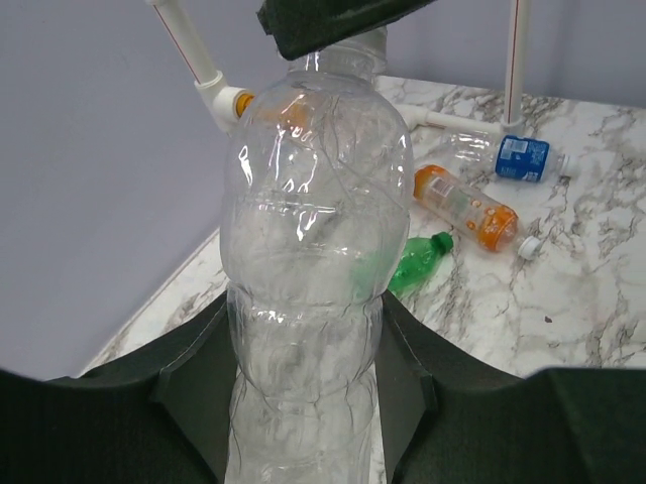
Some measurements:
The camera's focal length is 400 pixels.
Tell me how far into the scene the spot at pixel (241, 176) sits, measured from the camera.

~10cm

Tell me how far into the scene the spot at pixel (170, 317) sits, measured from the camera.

~67cm

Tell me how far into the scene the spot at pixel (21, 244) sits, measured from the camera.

~53cm

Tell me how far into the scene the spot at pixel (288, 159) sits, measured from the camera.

~10cm

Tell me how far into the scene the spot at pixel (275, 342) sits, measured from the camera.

~10cm

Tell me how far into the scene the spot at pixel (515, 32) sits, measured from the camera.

~55cm

